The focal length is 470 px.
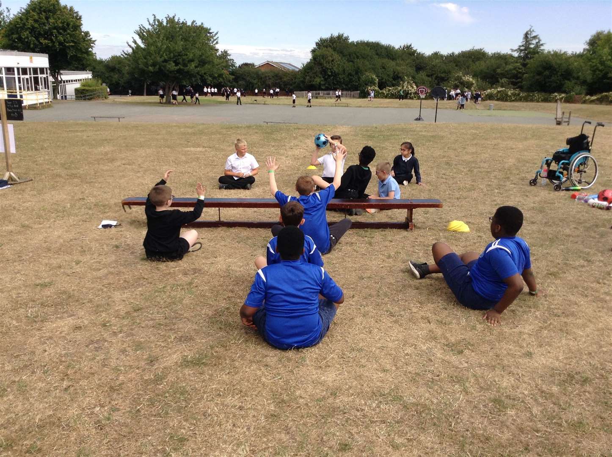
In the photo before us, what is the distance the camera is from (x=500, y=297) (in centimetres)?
466

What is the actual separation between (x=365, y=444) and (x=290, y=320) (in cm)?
119

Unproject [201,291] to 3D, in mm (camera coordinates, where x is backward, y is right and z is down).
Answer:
(-5316, -1176, 708)

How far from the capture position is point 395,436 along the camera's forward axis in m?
3.16

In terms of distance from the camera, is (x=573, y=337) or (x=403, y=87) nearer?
(x=573, y=337)

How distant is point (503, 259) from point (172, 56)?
42.7 metres

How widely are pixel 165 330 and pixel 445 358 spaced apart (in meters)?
2.58

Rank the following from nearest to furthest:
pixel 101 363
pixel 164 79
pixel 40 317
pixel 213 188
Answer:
pixel 101 363
pixel 40 317
pixel 213 188
pixel 164 79

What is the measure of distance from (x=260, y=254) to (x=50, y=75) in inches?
2096

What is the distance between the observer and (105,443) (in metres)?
3.08

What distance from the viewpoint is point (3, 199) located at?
912 cm

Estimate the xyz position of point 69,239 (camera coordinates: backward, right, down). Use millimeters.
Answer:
(-7004, -3516, 160)

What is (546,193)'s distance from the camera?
33.6 ft

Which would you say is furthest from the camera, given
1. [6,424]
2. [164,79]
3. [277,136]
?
[164,79]

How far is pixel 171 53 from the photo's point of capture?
41688mm

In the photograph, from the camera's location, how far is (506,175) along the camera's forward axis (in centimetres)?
1197

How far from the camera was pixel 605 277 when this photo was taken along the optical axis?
19.1 feet

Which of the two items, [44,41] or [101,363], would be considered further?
[44,41]

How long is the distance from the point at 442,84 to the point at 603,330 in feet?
265

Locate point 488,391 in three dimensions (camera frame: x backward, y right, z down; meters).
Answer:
(-3.65, 1.41, 1.26)

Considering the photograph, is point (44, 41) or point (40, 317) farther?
point (44, 41)

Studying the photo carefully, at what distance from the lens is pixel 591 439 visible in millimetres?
3166

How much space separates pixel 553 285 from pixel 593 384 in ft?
6.57
